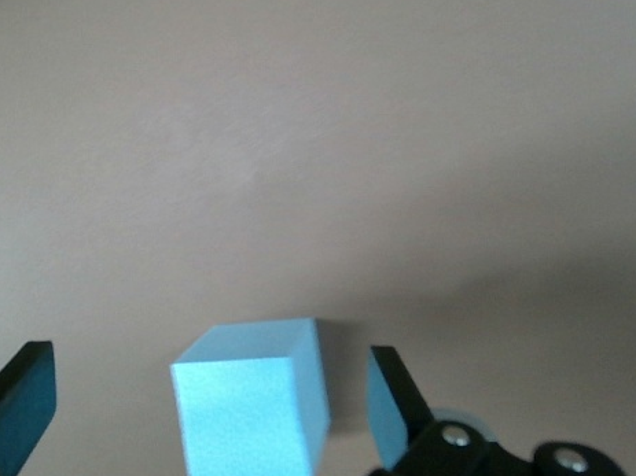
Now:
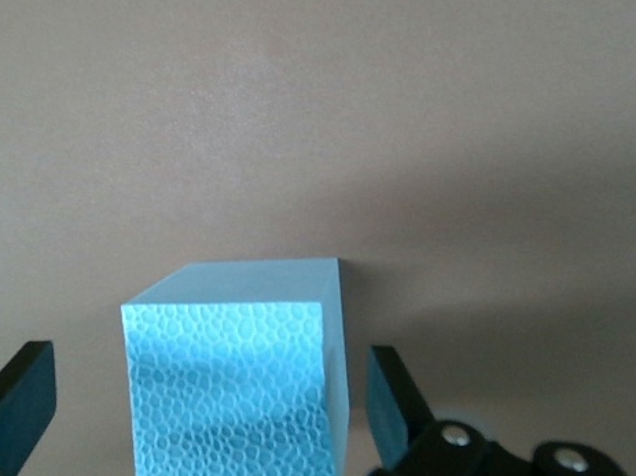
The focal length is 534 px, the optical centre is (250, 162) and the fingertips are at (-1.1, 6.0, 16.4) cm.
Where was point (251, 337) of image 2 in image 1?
[253, 381]
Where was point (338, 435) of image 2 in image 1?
[314, 450]
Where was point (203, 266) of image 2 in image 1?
[222, 328]
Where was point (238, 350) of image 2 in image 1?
[245, 389]
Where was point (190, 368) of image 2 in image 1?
[218, 402]
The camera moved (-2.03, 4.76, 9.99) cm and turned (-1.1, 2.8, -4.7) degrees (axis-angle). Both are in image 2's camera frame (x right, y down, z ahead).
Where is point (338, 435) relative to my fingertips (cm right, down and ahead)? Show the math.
Same point in image 1: (314, 450)
Lens distortion: small
With the camera's turn undone = (314, 450) rotated by (1.1, -2.8, 4.7) degrees = (264, 439)
Parallax in x = 264 - 338 = -74 px
Pixels from centre = 264 - 250 = 14 px
Depth = (focal length × move right - pixels from centre × move ahead) / parallax = (534 × (-2.03) - 14 × 9.99) / (-74) = (-1084.02 - 139.86) / (-74) = -1223.88 / (-74) = 16.5 cm
Right of the camera = (x - centre x) × depth / focal length = (338 - 250) × 16.5 / 534 = 2.7 cm
Down from the camera = (y - centre y) × depth / focal length = (435 - 162) × 16.5 / 534 = 8.4 cm
Offset = (right, down, depth) - fingertips = (2.7, 8.4, 16.5) - (-1.1, 6.0, 16.4) = (3.8, 2.4, 0.1) cm
Would closing now pinch that exact spot? no
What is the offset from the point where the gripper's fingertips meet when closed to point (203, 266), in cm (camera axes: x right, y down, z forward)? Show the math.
Same point in image 1: (222, 328)
Lens distortion: small
With the camera's turn undone = (222, 328) rotated by (1.1, -2.8, 4.7) degrees = (183, 314)
Parallax in y = 314 - 266 = 48 px
Pixels from centre = 314 - 162 = 152 px
Depth = (focal length × move down - pixels from centre × move ahead) / parallax = (534 × 4.76 - 152 × 9.99) / 48 = (2541.84 - 1518.48) / 48 = 1023.36 / 48 = 21.3 cm
Right of the camera = (x - centre x) × depth / focal length = (203 - 250) × 21.3 / 534 = -1.9 cm
Down from the camera = (y - centre y) × depth / focal length = (266 - 162) × 21.3 / 534 = 4.1 cm
Offset = (right, down, depth) - fingertips = (-1.9, 4.1, 21.3) - (-1.1, 6.0, 16.4) = (-0.8, -1.9, 4.9) cm
Would closing now pinch that exact spot? no
